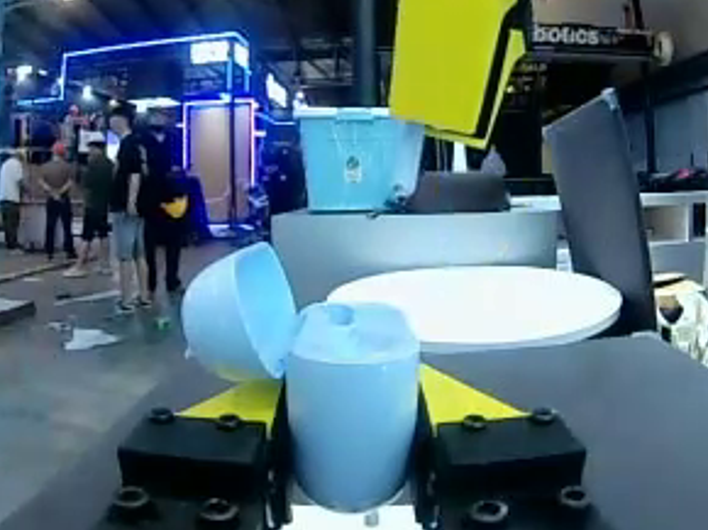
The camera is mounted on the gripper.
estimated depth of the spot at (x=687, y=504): 0.3 metres
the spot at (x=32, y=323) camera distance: 2.9 metres
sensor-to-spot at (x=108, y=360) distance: 2.4 metres
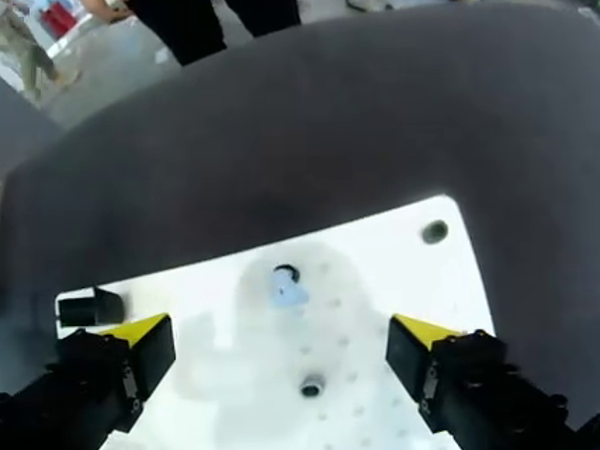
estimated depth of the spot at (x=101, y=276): 0.2 metres
